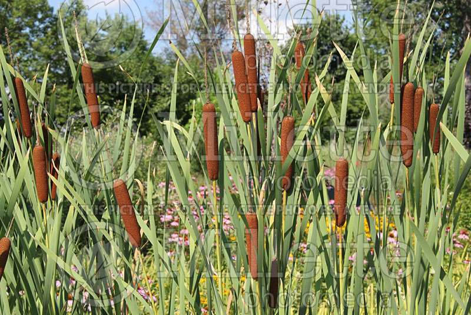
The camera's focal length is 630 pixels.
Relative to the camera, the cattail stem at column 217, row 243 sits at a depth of 124 cm.
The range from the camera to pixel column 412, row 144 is 123 cm.
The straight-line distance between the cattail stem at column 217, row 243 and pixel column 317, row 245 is 24 cm.
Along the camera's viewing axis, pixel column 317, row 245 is 136 cm out.
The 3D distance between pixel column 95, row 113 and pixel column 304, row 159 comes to 46 cm.
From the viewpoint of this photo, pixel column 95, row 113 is 135 cm away.
